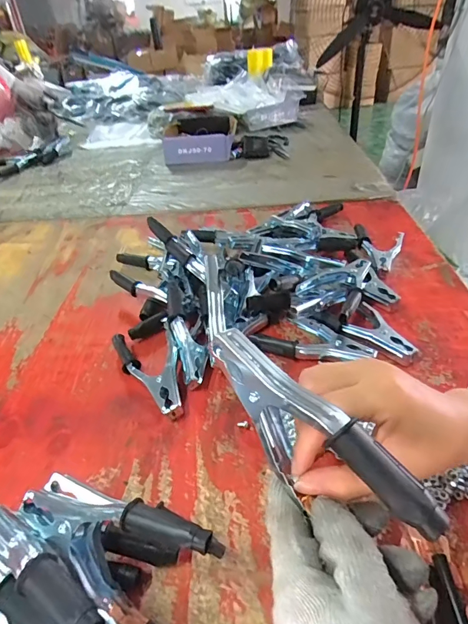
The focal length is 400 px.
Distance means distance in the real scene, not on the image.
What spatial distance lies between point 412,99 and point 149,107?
1562 mm

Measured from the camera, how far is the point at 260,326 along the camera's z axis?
1.740 ft

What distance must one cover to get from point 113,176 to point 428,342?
0.945 m

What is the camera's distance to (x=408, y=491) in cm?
18.4

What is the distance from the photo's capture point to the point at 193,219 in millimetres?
865

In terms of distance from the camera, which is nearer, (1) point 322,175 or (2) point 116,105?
(1) point 322,175

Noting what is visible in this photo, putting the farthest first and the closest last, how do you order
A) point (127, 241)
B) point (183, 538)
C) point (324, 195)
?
point (324, 195)
point (127, 241)
point (183, 538)

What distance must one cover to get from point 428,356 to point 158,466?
33.8 centimetres

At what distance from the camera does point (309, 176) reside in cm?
101.6

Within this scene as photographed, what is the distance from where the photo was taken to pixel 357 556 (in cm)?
19.9

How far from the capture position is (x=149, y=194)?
0.996 meters

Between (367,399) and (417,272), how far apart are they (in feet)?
1.577

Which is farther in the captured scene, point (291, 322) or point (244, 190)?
point (244, 190)

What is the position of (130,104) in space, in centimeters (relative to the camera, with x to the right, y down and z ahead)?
(-45.4, -91.4, 177.6)

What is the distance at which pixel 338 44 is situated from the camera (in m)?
2.173

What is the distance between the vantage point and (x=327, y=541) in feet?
0.690

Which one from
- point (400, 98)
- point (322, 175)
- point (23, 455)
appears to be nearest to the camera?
point (23, 455)

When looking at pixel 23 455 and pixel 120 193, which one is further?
pixel 120 193

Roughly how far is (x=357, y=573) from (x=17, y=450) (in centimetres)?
36.7

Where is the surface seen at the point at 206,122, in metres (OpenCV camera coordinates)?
(-0.090, -0.631, 1.343)

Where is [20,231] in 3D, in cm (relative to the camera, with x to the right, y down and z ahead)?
(-47.0, -17.9, 87.9)

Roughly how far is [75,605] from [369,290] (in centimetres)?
49.1

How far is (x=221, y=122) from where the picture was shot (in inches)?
52.65
